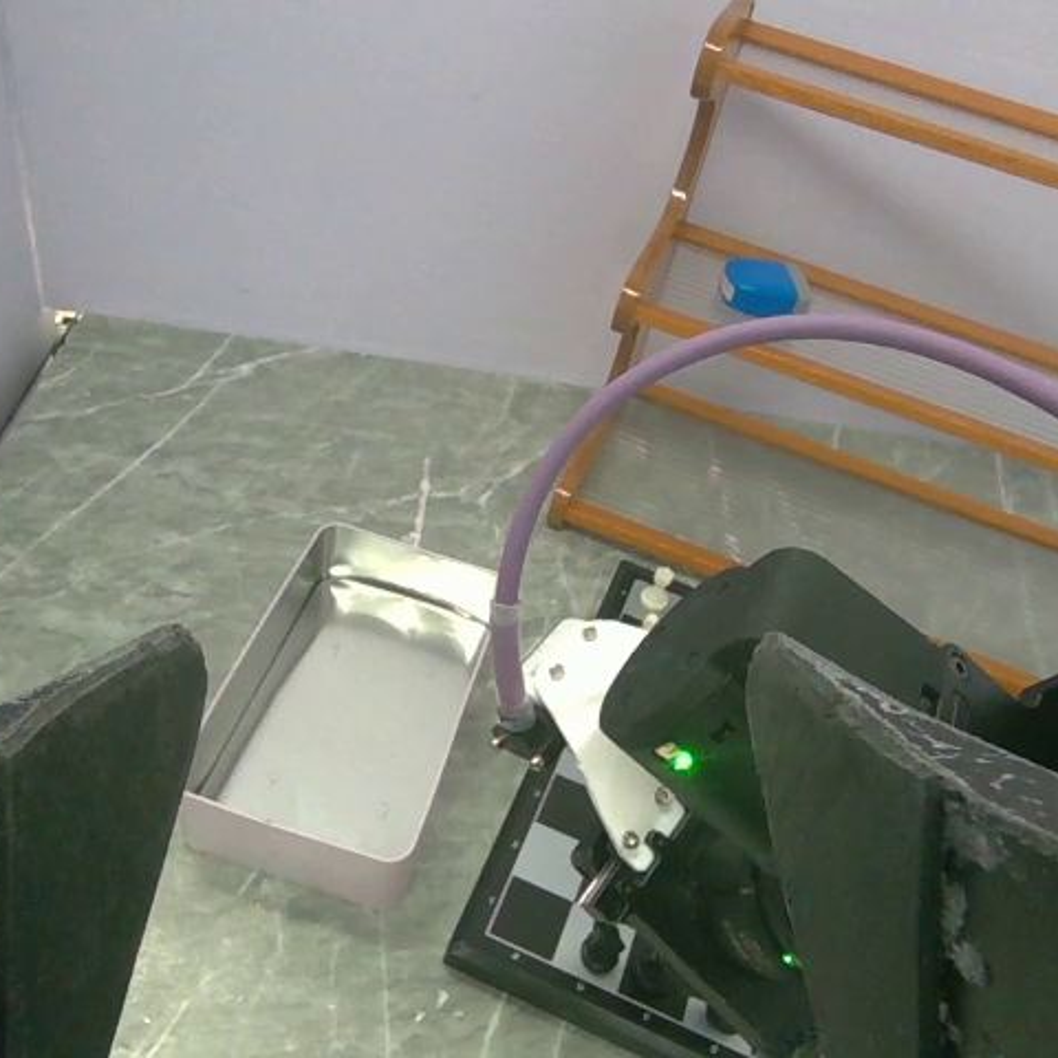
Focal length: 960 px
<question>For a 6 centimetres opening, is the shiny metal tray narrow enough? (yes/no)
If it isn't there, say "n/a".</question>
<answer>No.</answer>
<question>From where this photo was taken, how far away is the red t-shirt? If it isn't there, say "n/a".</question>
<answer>n/a</answer>
